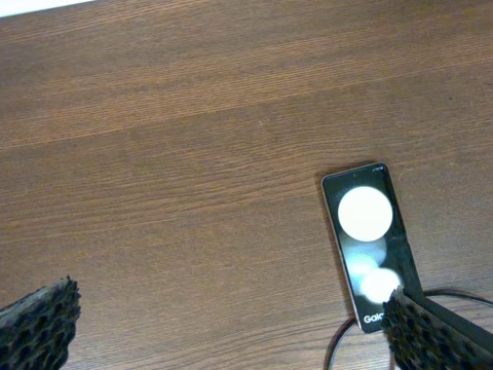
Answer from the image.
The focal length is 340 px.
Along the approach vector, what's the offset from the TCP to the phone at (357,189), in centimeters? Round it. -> Still 24 centimeters.
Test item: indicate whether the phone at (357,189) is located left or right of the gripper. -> Right, as far as I can tell.
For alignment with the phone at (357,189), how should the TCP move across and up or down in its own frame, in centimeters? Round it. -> The gripper should go 12 centimeters right and 8 centimeters down.
